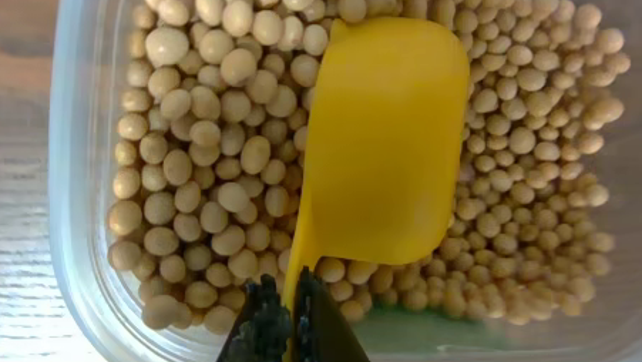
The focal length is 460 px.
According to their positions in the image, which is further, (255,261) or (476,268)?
(476,268)

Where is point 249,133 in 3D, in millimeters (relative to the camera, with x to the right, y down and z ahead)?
(-17, -11, 109)

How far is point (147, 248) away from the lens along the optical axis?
0.326ft

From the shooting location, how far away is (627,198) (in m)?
0.206

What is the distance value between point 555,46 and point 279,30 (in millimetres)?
85

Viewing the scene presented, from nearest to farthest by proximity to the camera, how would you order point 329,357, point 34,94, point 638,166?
1. point 329,357
2. point 34,94
3. point 638,166

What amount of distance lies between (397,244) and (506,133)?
0.062m

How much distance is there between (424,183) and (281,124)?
3.6 centimetres

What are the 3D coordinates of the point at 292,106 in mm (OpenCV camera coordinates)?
(-7, -18, 109)

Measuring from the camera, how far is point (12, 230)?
0.482ft

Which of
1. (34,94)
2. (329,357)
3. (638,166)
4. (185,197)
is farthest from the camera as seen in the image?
(638,166)

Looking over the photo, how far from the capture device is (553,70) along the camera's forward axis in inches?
5.65

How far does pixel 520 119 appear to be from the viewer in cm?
14.6

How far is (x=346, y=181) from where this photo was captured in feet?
0.341

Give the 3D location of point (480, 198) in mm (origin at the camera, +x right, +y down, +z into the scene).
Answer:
(49, 5, 150)

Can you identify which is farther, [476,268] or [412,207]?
[476,268]

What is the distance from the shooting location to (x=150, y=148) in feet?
0.321

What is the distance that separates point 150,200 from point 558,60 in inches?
4.83

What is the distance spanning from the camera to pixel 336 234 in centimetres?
10.6

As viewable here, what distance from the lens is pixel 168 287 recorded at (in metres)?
0.102

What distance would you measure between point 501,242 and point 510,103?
4.3cm

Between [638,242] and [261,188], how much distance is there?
182 millimetres

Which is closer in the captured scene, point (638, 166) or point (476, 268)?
point (476, 268)
